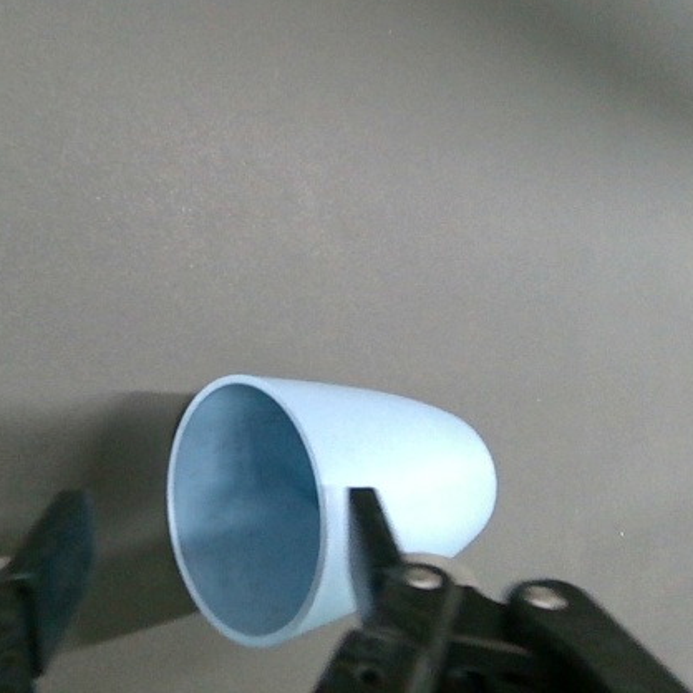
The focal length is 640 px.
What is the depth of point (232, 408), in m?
0.203
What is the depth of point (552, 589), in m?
0.106
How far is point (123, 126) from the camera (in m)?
0.214
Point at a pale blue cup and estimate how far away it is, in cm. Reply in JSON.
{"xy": [272, 451], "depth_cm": 21.2}
